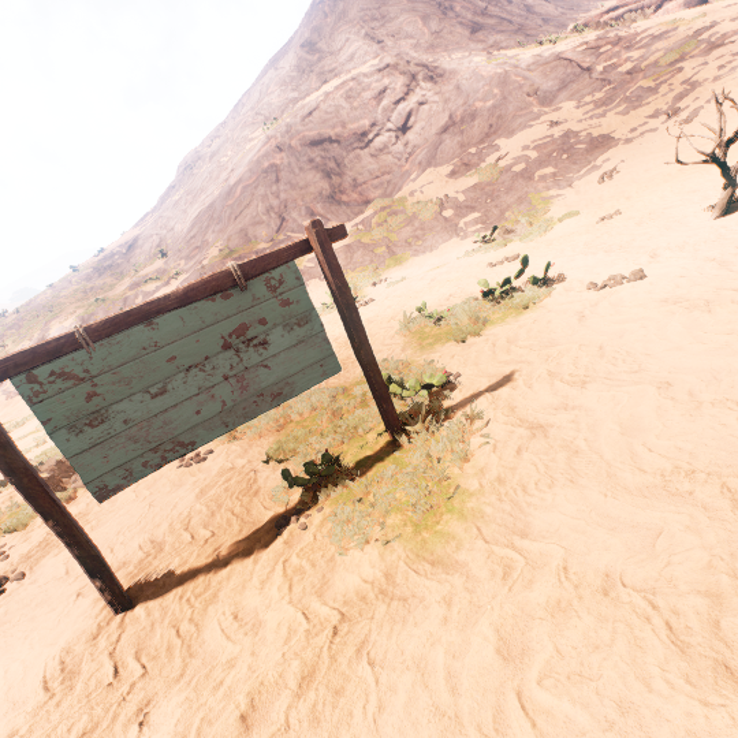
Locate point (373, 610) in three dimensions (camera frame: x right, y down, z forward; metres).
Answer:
(0.03, 1.48, 2.64)

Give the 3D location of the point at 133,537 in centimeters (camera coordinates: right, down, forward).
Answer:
(-254, 182, 461)

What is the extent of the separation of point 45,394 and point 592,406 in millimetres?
4380

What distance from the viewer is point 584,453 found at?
10.8 feet

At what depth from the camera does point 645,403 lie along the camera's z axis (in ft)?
11.6

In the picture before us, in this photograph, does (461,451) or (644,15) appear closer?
(461,451)

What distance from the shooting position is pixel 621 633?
2004 millimetres

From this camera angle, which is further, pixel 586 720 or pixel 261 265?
pixel 261 265

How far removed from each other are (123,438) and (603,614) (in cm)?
346

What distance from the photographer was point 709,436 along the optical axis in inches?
118

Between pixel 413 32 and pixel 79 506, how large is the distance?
3948 centimetres

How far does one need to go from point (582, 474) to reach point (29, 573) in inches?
217

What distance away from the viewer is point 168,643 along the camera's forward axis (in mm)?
2981

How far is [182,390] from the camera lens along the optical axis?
12.0 ft

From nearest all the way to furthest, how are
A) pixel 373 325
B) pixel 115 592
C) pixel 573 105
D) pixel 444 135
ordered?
pixel 115 592
pixel 373 325
pixel 573 105
pixel 444 135

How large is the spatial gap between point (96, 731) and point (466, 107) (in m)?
25.9

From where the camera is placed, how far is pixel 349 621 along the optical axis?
263 centimetres

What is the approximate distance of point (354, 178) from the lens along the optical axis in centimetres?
2476

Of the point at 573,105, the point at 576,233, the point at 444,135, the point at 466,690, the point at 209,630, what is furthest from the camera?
the point at 444,135

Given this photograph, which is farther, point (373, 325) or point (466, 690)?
point (373, 325)

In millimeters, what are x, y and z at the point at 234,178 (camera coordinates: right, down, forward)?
(-8475, -11935, 27777)

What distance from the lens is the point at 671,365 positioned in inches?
157

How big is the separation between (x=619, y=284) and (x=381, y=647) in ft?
19.8
